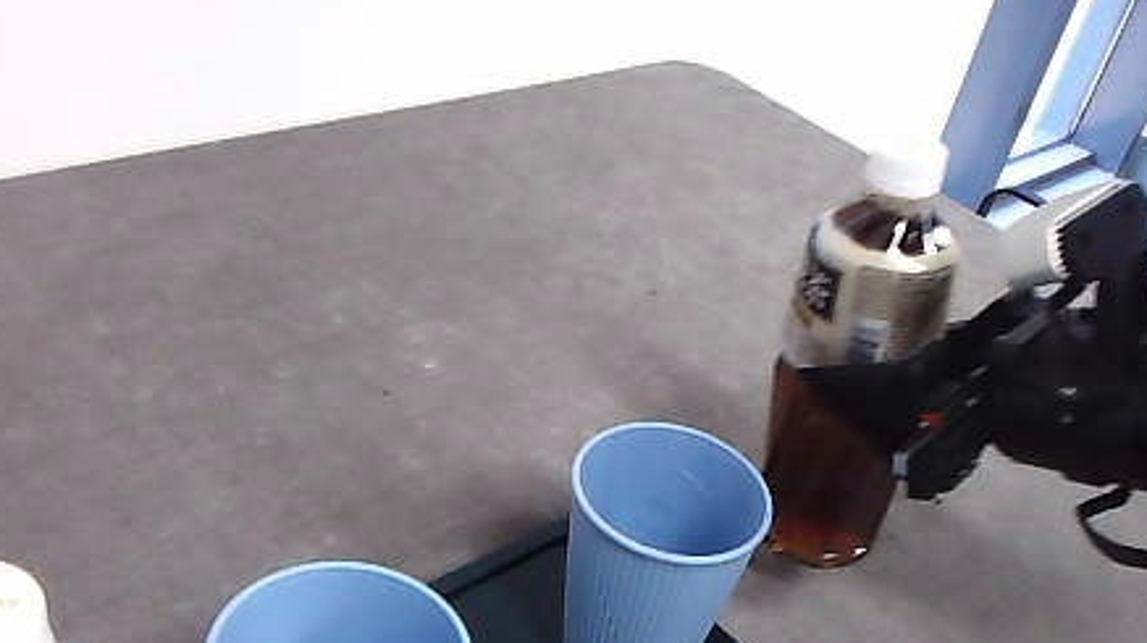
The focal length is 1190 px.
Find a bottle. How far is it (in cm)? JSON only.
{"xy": [872, 284], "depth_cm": 50.2}
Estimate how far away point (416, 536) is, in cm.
59.4
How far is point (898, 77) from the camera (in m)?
1.596
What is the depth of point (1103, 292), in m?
0.467
